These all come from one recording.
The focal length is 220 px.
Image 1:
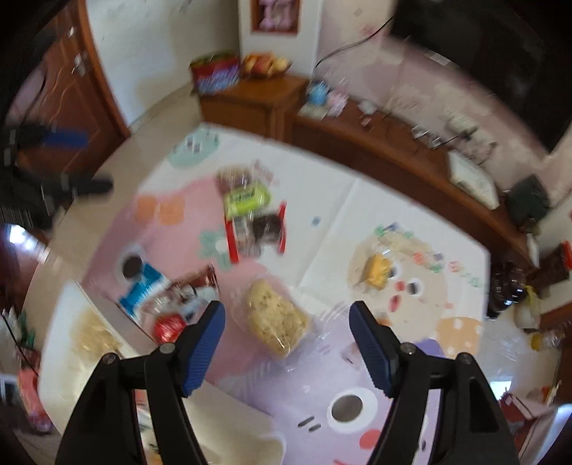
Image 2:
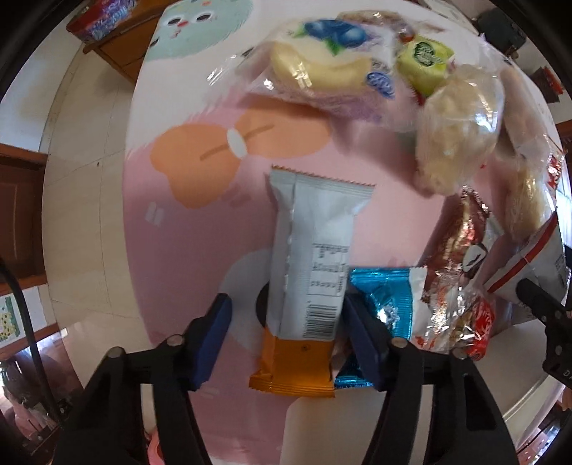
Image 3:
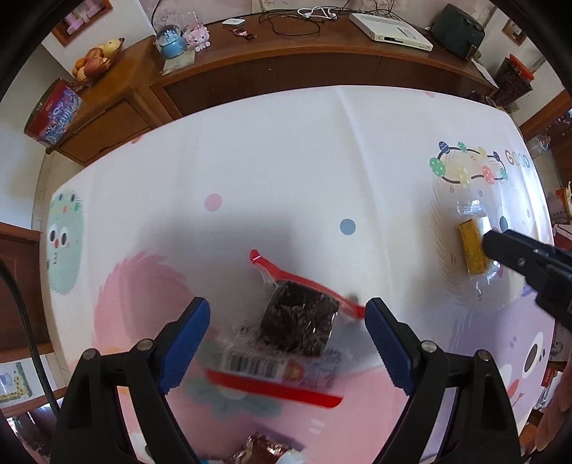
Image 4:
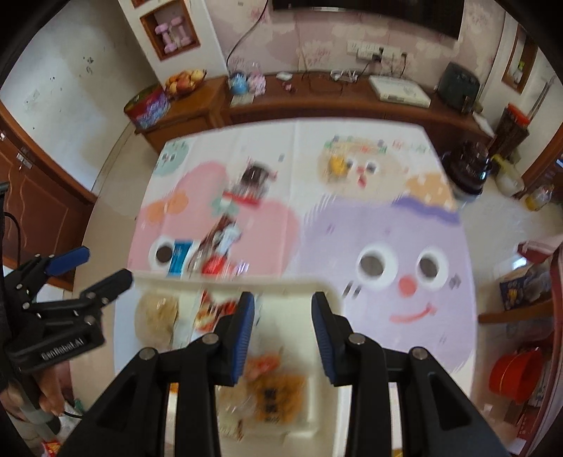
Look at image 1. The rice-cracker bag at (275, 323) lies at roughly 21.6 cm from the camera.
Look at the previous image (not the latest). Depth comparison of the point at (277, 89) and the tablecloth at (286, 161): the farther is the point at (277, 89).
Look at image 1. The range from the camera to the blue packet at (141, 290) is 23.2 cm.
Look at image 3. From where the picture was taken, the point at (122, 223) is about 13.7 cm away.
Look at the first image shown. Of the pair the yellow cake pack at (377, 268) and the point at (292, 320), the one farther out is the yellow cake pack at (377, 268).
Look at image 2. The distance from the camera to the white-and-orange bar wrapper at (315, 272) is 9.6 cm.
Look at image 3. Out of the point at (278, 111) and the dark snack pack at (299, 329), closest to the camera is the dark snack pack at (299, 329).
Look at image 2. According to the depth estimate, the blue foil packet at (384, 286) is 9.8 cm from the camera.
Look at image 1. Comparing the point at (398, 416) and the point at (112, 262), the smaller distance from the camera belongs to the point at (398, 416).
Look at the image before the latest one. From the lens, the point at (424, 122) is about 14.1 cm away.
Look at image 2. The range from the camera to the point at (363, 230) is 10.3 cm.
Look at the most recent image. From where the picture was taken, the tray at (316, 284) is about 23.8 cm away.
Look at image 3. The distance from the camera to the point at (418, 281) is 12.6 cm.
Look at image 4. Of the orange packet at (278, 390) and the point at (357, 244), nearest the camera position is the orange packet at (278, 390).
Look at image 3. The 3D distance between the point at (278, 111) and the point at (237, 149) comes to 4.4 cm.
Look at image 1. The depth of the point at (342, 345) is 23.4 cm.
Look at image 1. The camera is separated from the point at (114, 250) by 27.2 cm.
